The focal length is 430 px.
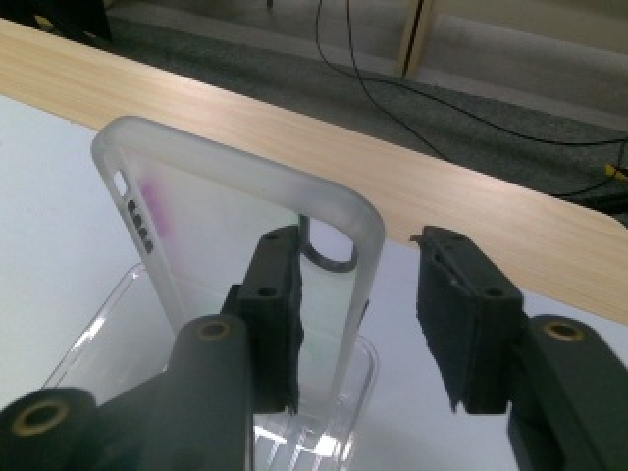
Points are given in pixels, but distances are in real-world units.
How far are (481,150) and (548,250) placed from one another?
1121 millimetres

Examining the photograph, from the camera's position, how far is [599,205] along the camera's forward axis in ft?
3.537

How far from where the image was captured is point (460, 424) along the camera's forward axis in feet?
0.669

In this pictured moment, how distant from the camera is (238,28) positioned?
63.84 inches

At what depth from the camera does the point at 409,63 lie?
1416 mm

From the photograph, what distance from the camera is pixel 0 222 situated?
0.261 meters

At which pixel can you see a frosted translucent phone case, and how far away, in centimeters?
(232,236), 10.4 centimeters

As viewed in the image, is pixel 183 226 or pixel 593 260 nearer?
pixel 183 226

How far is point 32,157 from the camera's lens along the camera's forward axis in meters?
0.290

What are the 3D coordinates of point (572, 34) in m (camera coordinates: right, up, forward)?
(0.702, 0.547, 1.134)

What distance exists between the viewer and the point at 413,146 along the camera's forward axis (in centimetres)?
131.3

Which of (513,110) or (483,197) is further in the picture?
(513,110)

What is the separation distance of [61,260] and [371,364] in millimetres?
198

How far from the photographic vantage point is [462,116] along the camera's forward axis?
4.566ft

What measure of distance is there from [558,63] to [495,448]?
5.663ft

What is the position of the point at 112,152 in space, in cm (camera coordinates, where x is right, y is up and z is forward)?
(-4.0, 1.7, 8.5)

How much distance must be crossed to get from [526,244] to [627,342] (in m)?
0.085

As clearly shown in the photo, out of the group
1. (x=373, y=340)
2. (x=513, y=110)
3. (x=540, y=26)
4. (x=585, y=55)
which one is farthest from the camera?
(x=585, y=55)
